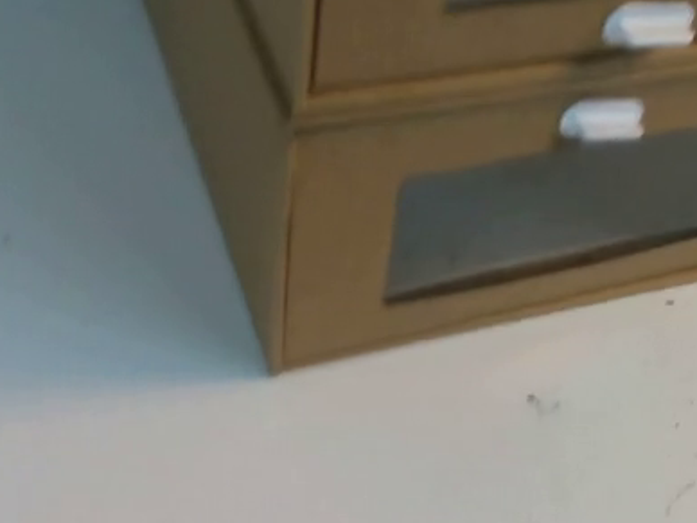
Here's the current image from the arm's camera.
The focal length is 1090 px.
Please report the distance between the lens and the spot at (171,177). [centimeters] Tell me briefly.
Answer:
Depth: 55cm.
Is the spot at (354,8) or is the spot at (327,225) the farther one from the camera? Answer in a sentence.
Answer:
That's the spot at (327,225).
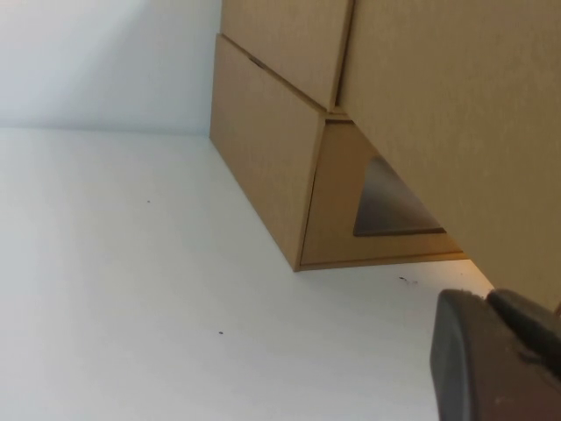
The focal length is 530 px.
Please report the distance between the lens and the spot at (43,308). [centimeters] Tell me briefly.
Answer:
Depth: 35cm.
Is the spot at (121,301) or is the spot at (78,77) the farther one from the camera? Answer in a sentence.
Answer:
That's the spot at (78,77).
